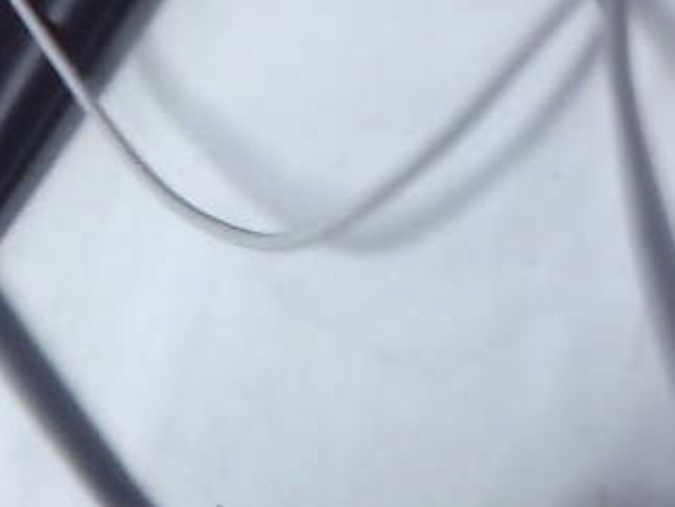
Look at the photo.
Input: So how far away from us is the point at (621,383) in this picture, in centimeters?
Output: about 14.8 cm
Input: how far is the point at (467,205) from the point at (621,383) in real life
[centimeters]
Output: about 4.4 cm
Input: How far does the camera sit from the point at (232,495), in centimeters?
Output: about 19.8 cm
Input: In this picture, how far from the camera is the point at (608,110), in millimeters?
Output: about 158 mm
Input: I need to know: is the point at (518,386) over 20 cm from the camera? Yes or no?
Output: no
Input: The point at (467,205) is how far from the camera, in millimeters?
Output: about 173 mm
